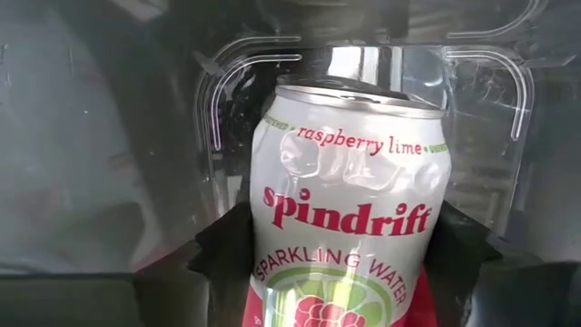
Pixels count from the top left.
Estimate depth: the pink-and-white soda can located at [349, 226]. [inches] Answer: 3.0 in
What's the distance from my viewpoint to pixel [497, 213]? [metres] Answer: 0.126 m
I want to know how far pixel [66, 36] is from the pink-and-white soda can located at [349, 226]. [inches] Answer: 4.4 in
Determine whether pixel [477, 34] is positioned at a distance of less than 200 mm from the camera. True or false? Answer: True
